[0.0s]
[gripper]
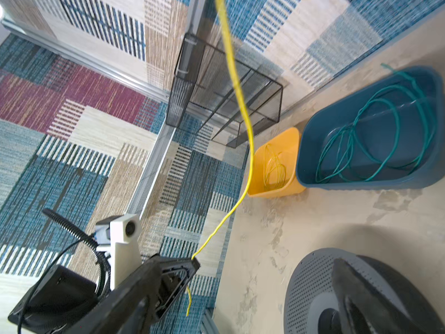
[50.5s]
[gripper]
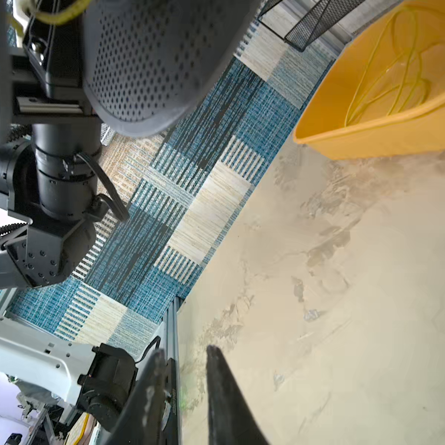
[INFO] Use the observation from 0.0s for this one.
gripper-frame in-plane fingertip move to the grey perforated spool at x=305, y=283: 9.9 centimeters to the right; 21.0 centimeters down.
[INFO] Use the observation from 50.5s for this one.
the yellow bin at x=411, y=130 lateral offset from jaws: 18.4 centimeters to the right.
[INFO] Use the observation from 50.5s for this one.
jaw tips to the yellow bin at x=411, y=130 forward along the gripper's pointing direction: 14.7 centimeters.
